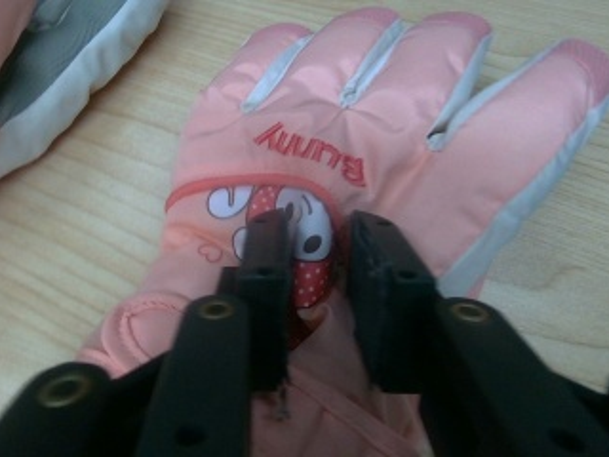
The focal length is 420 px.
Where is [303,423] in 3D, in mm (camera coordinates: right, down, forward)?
(0, 39, 83)

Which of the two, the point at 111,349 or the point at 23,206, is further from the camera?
the point at 23,206

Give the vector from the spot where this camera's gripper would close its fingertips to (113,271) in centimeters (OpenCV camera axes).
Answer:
(-6.3, 0.7, 1.7)

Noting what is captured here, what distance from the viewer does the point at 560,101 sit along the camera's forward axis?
10.7 cm

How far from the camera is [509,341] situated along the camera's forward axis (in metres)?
0.063

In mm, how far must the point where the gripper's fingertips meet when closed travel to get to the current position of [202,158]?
40

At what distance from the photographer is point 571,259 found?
142 mm

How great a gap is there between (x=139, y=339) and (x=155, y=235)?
0.056 m

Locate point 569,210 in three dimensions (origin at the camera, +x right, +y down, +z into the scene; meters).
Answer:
(0.092, -0.006, 0.150)

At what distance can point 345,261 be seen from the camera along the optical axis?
10.1cm

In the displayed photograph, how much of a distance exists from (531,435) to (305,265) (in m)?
0.059

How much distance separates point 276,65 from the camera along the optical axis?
13.4cm

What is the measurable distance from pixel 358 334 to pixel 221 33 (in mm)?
140

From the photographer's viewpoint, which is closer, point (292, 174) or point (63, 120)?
point (292, 174)

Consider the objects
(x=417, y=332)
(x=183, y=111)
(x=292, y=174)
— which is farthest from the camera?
(x=183, y=111)

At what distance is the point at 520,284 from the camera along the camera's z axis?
13.8cm

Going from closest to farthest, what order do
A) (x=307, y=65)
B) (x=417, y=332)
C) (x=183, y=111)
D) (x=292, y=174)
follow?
(x=417, y=332) → (x=292, y=174) → (x=307, y=65) → (x=183, y=111)

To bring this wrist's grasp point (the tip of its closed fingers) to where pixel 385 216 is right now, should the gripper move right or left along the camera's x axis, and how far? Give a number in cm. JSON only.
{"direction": "right", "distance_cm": 2.0}

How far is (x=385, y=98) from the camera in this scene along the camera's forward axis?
11.8 cm

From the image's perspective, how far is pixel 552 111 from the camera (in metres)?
0.107

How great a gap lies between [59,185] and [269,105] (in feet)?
0.265

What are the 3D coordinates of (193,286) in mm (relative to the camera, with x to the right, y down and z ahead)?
(-26, 13, 95)

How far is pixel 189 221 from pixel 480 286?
0.304 feet

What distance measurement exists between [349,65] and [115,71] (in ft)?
0.285

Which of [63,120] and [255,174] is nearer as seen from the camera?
[255,174]

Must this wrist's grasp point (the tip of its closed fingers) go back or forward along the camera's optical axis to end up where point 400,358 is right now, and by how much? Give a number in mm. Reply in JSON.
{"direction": "back", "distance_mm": 35}

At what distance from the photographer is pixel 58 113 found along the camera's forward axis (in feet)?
0.441
